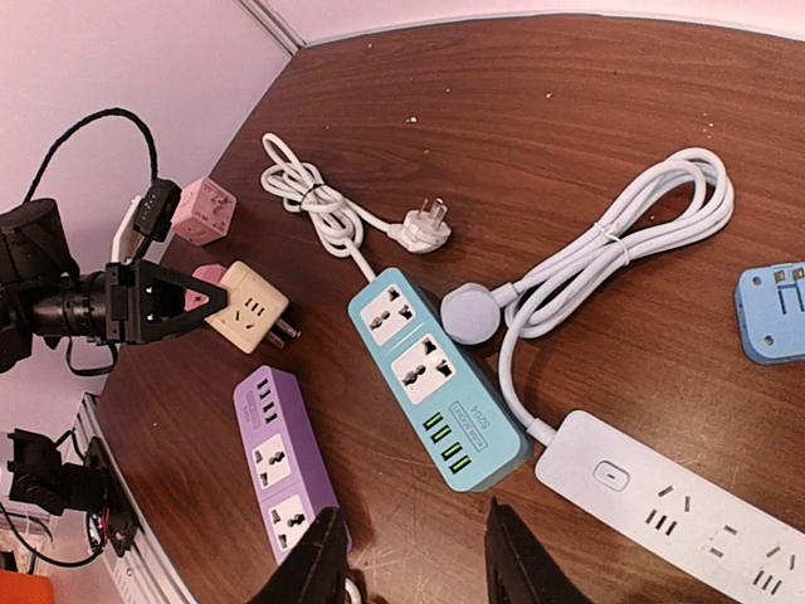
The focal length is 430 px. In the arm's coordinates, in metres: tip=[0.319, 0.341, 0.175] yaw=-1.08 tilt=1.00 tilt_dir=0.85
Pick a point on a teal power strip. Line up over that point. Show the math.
Teal power strip: at (435, 378)
Spot straight below the gripper: (551, 507)
Offset right in the image: about -0.055 m
Offset up in the image: about 0.082 m
Image right, in the arm's axes = (cos(yaw), sin(yaw)) = (cos(-1.08), sin(-1.08)) = (0.471, -0.882)
Image up, in the arm's axes = (-sin(yaw), cos(yaw)) = (0.882, 0.471)
Move = offset right * image right + offset up * image up = -0.055 * (0.471, -0.882) + 0.082 * (0.882, 0.471) = (0.046, 0.087) m
Goal = tip + move = (0.319, 0.341) + (0.046, 0.087) = (0.365, 0.428) m
Length of the move = sqrt(0.046^2 + 0.087^2) = 0.098 m
Already lined up (within 0.02 m)? 0.098 >= 0.02, so no
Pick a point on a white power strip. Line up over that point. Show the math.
White power strip: at (668, 502)
Spot straight below the gripper: (551, 507)
Offset right in the image: about 0.066 m
Offset up in the image: about -0.006 m
Image right, in the arm's axes = (cos(yaw), sin(yaw)) = (cos(-1.08), sin(-1.08)) = (0.471, -0.882)
Image up, in the arm's axes = (-sin(yaw), cos(yaw)) = (0.882, 0.471)
Move = offset right * image right + offset up * image up = 0.066 * (0.471, -0.882) + (-0.006) * (0.882, 0.471) = (0.026, -0.061) m
Goal = tip + move = (0.319, 0.341) + (0.026, -0.061) = (0.345, 0.280) m
Length of the move = sqrt(0.026^2 + (-0.061)^2) = 0.066 m
Already lined up (within 0.02 m)? 0.066 >= 0.02, so no
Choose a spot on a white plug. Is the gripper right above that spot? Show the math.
White plug: at (471, 313)
Spot straight below the gripper: (551, 507)
Offset right in the image: about -0.029 m
Offset up in the image: about 0.119 m
Image right, in the arm's axes = (cos(yaw), sin(yaw)) = (cos(-1.08), sin(-1.08)) = (0.471, -0.882)
Image up, in the arm's axes = (-sin(yaw), cos(yaw)) = (0.882, 0.471)
Move = offset right * image right + offset up * image up = -0.029 * (0.471, -0.882) + 0.119 * (0.882, 0.471) = (0.091, 0.082) m
Goal = tip + move = (0.319, 0.341) + (0.091, 0.082) = (0.410, 0.423) m
Length of the move = sqrt(0.091^2 + 0.082^2) = 0.122 m
Lined up (within 0.02 m)? 0.122 >= 0.02, so no
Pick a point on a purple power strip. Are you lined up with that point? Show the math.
Purple power strip: at (282, 459)
Spot straight below the gripper: (551, 507)
Offset right in the image: about -0.181 m
Offset up in the image: about 0.038 m
Image right, in the arm's axes = (cos(yaw), sin(yaw)) = (cos(-1.08), sin(-1.08)) = (0.471, -0.882)
Image up, in the arm's axes = (-sin(yaw), cos(yaw)) = (0.882, 0.471)
Move = offset right * image right + offset up * image up = -0.181 * (0.471, -0.882) + 0.038 * (0.882, 0.471) = (-0.052, 0.178) m
Goal = tip + move = (0.319, 0.341) + (-0.052, 0.178) = (0.267, 0.519) m
Length of the move = sqrt((-0.052)^2 + 0.178^2) = 0.185 m
Lined up (within 0.02 m)? 0.185 >= 0.02, so no
